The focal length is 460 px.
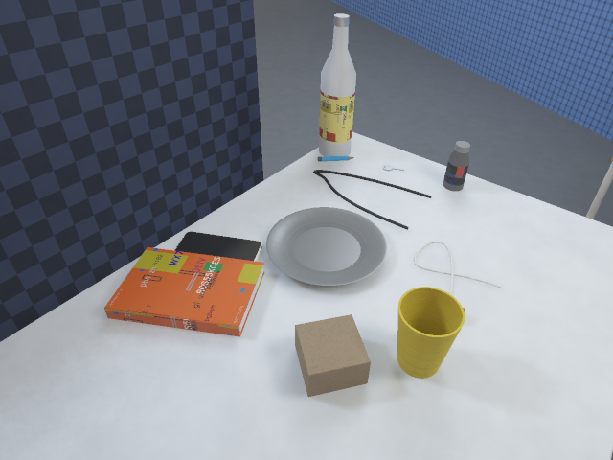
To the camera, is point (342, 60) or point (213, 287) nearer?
point (213, 287)

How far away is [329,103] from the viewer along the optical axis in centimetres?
98.8

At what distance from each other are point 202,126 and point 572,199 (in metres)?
1.859

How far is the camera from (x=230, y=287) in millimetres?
716

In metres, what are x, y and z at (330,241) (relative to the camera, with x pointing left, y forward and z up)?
(-0.045, 0.831, -0.020)

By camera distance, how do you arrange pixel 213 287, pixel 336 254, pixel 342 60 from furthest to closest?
1. pixel 342 60
2. pixel 336 254
3. pixel 213 287

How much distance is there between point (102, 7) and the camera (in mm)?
907

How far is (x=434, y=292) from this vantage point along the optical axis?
0.603 m

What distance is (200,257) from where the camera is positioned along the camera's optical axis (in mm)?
768

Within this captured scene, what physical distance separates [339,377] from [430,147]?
7.253 feet

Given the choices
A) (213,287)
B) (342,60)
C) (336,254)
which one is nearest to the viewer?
(213,287)

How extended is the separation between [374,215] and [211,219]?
31.0 cm

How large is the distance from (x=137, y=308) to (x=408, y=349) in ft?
1.271

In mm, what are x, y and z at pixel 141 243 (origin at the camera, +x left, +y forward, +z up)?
(421, 1221, -36)

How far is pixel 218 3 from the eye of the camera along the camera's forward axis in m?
1.110

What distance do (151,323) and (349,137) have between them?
59.5 centimetres

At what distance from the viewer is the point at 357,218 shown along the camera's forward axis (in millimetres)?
867

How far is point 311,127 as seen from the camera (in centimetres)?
273.9

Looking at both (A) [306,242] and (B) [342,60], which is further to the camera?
(B) [342,60]

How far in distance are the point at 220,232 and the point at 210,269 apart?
0.124m

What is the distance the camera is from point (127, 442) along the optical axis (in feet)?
1.814

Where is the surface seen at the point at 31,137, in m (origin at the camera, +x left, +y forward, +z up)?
(0.510, 0.904, 0.172)
